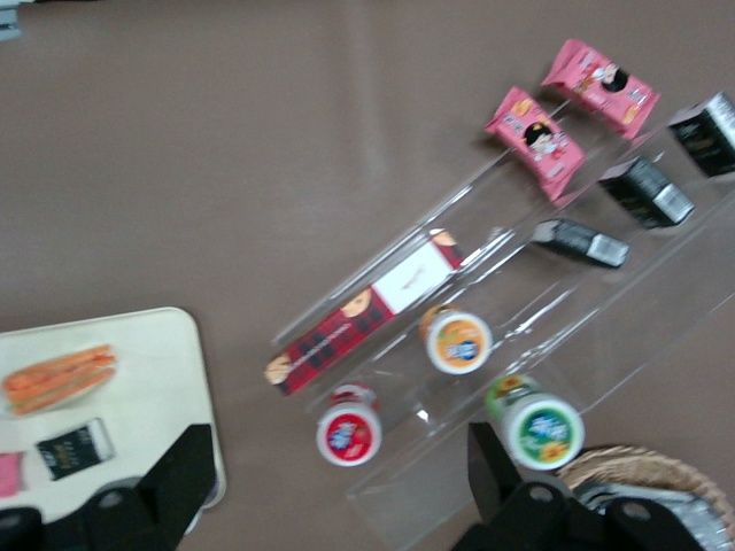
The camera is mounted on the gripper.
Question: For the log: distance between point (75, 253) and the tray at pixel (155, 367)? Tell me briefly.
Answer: Around 180 millimetres.

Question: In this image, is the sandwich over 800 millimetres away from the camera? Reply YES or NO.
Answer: NO

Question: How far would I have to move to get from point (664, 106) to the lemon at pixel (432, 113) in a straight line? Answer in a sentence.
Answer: I don't see the lemon anywhere in the frame.

